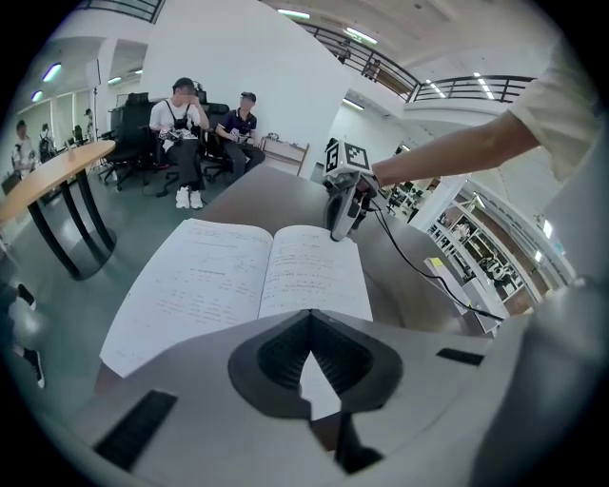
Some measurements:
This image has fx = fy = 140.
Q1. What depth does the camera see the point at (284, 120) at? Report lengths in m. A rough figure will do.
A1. 1.83 m

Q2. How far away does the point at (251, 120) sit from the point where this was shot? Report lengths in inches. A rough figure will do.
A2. 61 in

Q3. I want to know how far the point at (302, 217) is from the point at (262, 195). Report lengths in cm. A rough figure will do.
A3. 14 cm

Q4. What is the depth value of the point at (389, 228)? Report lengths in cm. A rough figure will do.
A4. 61 cm

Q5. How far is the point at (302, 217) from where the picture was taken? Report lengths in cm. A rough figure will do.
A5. 40 cm

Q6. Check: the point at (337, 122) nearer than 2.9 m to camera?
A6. no

